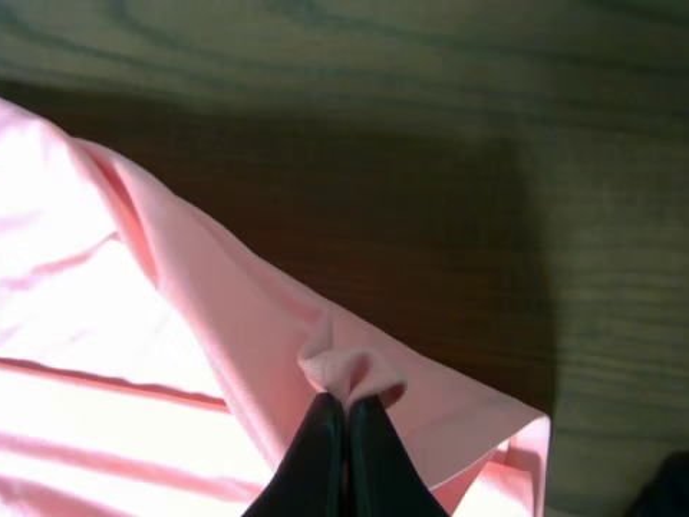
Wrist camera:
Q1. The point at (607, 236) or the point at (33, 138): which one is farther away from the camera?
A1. the point at (33, 138)

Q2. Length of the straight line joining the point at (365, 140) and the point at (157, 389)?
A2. about 6.9 in

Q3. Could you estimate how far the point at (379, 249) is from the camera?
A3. about 9.1 in

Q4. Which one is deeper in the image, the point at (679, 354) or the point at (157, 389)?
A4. the point at (157, 389)

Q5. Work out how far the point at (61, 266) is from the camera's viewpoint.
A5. about 10.2 in

